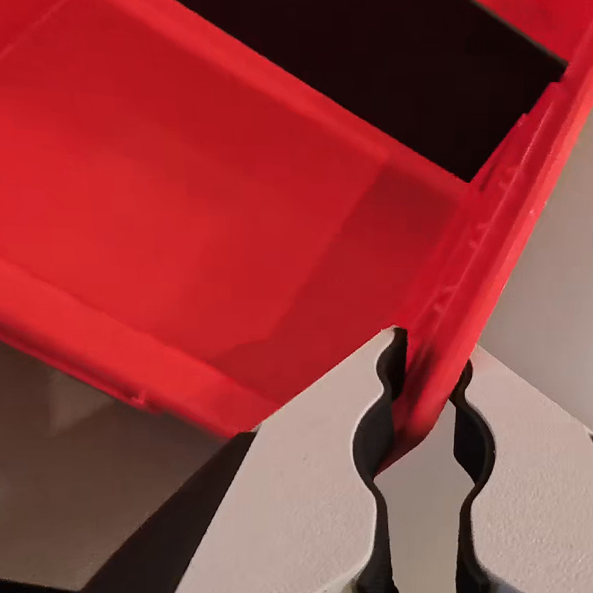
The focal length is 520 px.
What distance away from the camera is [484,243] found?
0.443 ft

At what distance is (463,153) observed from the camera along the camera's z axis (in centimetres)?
20.9

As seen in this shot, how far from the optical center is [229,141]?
0.24m

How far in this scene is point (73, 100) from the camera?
246 mm

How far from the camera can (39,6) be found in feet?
0.84

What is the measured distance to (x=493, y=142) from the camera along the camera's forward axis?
0.641 ft

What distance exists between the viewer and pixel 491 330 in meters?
0.22

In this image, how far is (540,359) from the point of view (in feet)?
0.71
